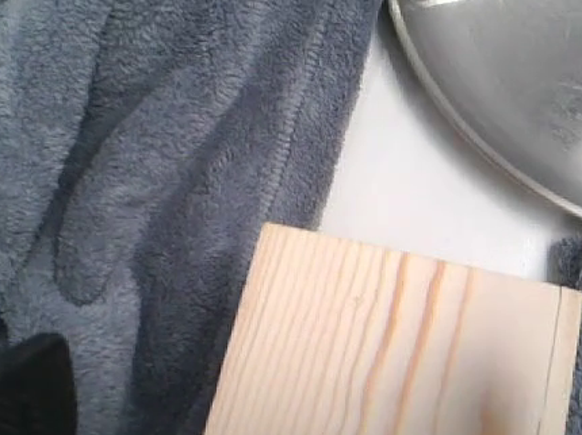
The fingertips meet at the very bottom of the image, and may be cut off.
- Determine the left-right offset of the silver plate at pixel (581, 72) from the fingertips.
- 0.099 metres right
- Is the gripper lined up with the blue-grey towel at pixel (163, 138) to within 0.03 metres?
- no
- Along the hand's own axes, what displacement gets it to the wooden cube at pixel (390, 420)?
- 0.014 metres right, 0.020 metres down and 0.027 metres forward
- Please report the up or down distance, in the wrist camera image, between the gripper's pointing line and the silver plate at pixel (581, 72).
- 0.041 metres up
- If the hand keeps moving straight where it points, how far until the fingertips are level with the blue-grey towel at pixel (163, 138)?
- 0.129 metres
